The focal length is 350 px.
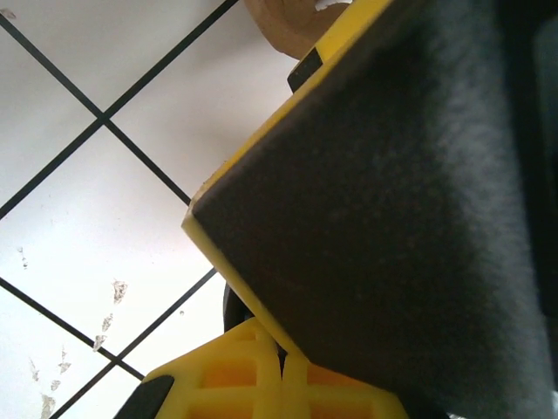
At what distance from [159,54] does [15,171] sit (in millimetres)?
92

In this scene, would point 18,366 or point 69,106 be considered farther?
point 18,366

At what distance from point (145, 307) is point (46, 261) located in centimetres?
5.8

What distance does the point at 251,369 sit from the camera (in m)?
0.070

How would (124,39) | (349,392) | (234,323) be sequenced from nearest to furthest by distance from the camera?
(349,392) → (234,323) → (124,39)

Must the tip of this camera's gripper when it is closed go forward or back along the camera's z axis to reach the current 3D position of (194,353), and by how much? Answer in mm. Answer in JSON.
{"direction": "back", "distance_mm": 21}

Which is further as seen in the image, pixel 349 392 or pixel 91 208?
pixel 91 208

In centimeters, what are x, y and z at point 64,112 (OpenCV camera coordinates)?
(-10.4, -4.8, 16.7)

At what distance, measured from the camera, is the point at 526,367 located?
4.4 cm

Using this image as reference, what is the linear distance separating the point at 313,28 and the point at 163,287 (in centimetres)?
16.1

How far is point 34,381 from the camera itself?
0.651 ft

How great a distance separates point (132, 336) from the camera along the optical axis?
206 millimetres

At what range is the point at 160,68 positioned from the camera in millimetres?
172

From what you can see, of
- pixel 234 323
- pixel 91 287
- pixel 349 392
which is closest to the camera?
pixel 349 392

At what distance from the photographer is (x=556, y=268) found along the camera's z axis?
38 mm

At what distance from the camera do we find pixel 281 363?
0.226 ft

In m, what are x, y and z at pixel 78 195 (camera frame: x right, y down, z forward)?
(-0.103, -0.008, 0.178)

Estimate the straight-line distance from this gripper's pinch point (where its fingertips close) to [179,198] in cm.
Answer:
11.9

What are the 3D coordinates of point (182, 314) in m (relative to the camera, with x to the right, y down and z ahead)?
(-0.058, 0.063, 0.209)

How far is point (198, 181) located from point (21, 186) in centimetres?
8.7

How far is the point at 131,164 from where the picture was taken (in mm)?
180

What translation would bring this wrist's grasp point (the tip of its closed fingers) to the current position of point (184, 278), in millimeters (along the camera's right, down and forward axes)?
(-56, 5, 110)

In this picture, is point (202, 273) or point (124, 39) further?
point (202, 273)

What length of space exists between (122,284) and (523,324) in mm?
197

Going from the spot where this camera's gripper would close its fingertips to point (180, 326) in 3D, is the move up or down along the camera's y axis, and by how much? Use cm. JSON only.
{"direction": "down", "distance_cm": 3.6}

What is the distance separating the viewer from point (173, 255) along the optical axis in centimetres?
19.8

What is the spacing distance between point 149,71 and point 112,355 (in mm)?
164
